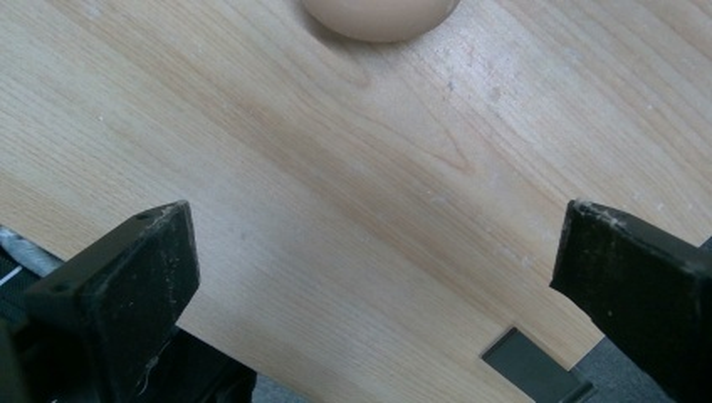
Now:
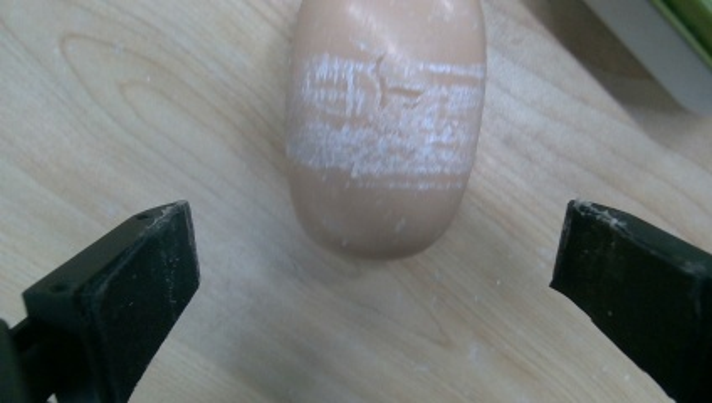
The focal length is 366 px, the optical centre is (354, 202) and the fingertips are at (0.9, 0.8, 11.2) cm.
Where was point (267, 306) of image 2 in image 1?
[270, 123]
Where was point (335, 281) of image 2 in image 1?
[341, 91]
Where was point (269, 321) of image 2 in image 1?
[273, 143]
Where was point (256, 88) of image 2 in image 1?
out of view
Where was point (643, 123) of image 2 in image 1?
out of view
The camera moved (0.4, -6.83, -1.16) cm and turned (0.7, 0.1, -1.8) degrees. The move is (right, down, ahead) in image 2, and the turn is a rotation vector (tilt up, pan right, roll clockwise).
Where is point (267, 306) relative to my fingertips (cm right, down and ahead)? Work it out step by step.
Match in image 1: (270, 123)
Lens distortion: small
Corrected for the turn = (270, 123) rotated by (-0.7, -0.1, 1.8) degrees = (272, 125)
Shift in y = 125 - 306 = -181 px
Pixels from centre = 125 - 202 = -77 px
Depth = (focal length * move down - pixels from centre * move ahead) / shift = (366 * (-6.83) - (-77) * (-1.16)) / (-181) = (-2499.78 - 89.32) / (-181) = -2589.1 / (-181) = 14.3 cm
Right of the camera = (x - centre x) * depth / focal length = (267 - 354) * 14.3 / 366 = -3.4 cm
Down from the camera = (y - centre y) * depth / focal length = (306 - 202) * 14.3 / 366 = 4.1 cm
From the fingertips = (right, down, depth) - fingertips = (-3.4, 4.1, 14.3) - (0.9, 0.8, 11.2) = (-4.3, 3.3, 3.1) cm
Between the fingers? no
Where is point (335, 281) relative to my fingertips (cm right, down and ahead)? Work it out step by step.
Match in image 1: (341, 91)
Lens distortion: small
Corrected for the turn = (341, 91) rotated by (-0.7, -0.1, 1.8) degrees = (344, 95)
Shift in y = 95 - 281 = -186 px
Pixels from centre = 95 - 202 = -107 px
Depth = (focal length * move down - pixels from centre * move ahead) / shift = (366 * (-6.83) - (-107) * (-1.16)) / (-186) = (-2499.78 - 124.12) / (-186) = -2623.9 / (-186) = 14.1 cm
Right of the camera = (x - centre x) * depth / focal length = (335 - 354) * 14.1 / 366 = -0.7 cm
Down from the camera = (y - centre y) * depth / focal length = (281 - 202) * 14.1 / 366 = 3.0 cm
From the fingertips = (right, down, depth) - fingertips = (-0.7, 3.0, 14.1) - (0.9, 0.8, 11.2) = (-1.6, 2.2, 2.9) cm
Between the fingers? no
